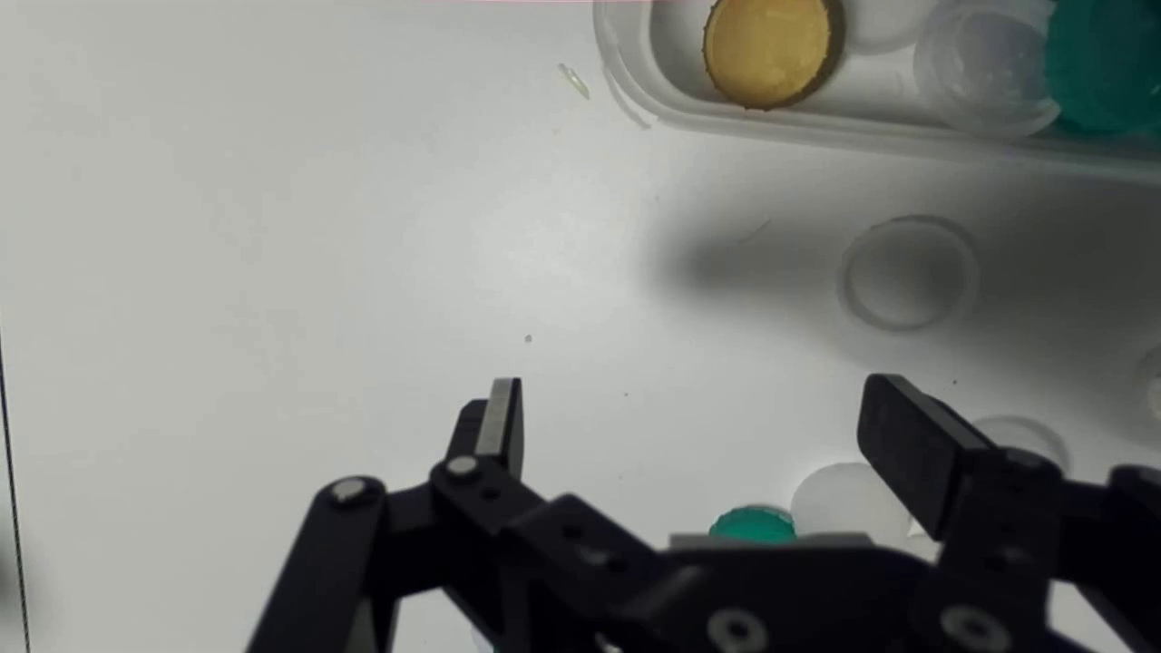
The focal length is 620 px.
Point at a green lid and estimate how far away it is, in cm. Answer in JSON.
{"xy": [751, 522], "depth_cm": 24.4}
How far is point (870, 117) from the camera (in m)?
0.19
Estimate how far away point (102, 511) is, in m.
0.37
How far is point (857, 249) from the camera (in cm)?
20.5
